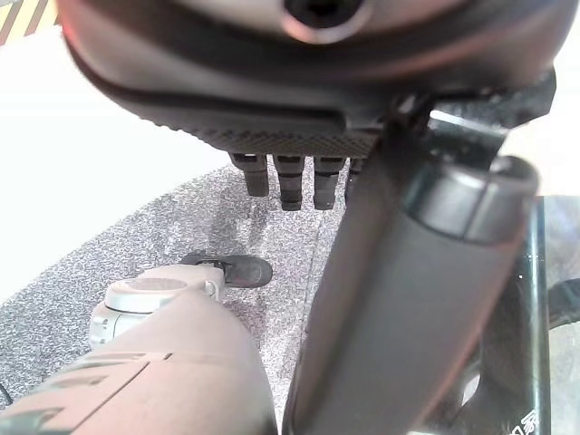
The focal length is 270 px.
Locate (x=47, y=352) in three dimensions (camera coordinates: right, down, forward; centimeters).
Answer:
(-46.9, 22.9, 50.4)

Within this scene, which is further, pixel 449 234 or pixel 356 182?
pixel 356 182

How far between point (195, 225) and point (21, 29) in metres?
0.51

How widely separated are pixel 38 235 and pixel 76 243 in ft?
0.21

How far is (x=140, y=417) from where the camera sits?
0.15m

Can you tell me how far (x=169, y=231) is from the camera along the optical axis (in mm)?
563

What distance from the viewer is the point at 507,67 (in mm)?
50

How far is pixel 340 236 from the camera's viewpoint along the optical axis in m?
0.08

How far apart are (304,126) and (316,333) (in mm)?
61

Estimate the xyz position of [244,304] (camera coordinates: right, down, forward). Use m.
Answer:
(-0.124, 0.163, 0.587)

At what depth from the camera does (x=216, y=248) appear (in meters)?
0.58

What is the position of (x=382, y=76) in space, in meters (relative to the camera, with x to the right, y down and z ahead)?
(0.015, -0.027, 0.050)

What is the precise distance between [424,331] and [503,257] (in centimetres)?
2.3

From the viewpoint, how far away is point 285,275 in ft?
2.00

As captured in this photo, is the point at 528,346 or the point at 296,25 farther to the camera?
the point at 528,346

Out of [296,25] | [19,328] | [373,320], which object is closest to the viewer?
[296,25]

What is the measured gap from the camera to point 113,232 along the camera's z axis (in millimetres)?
540

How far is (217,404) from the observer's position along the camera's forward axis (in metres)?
0.15

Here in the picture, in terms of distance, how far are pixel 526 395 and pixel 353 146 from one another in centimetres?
43.9

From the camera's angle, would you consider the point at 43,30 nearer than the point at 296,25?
No

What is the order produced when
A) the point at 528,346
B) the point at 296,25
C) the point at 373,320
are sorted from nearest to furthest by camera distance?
the point at 296,25 → the point at 373,320 → the point at 528,346

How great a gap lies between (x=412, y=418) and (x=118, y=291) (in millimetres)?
361

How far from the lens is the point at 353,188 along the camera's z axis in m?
0.08
